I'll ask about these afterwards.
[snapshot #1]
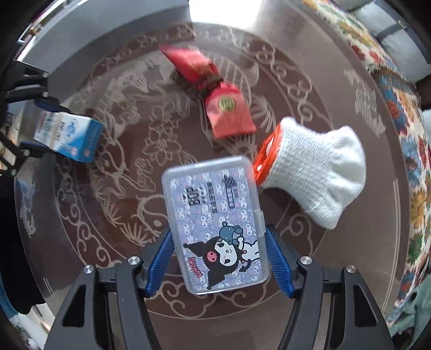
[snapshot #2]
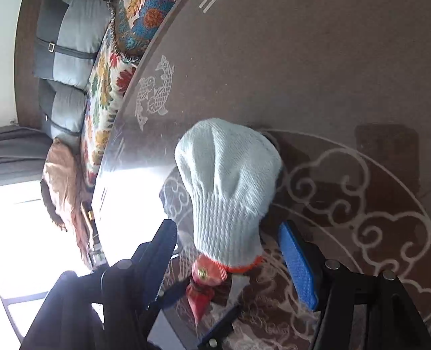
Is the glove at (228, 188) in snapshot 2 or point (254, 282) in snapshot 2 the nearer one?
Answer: The glove at (228, 188) in snapshot 2
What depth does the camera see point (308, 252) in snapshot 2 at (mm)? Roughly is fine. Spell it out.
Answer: Eighty-two millimetres
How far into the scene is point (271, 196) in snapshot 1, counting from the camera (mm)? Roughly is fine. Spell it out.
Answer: One hundred thirty-five millimetres
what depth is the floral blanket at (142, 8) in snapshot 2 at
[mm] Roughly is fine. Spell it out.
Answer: Four hundred six millimetres
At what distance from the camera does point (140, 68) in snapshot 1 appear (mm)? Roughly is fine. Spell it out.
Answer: One hundred forty-one millimetres
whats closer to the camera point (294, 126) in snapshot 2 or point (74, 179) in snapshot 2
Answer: Point (294, 126) in snapshot 2
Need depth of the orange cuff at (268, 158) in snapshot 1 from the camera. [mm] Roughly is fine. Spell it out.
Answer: One hundred one millimetres
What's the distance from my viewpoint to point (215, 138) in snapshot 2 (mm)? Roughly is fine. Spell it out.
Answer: One hundred twenty-six millimetres
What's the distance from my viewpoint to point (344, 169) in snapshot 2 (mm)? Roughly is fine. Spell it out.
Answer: One hundred three millimetres
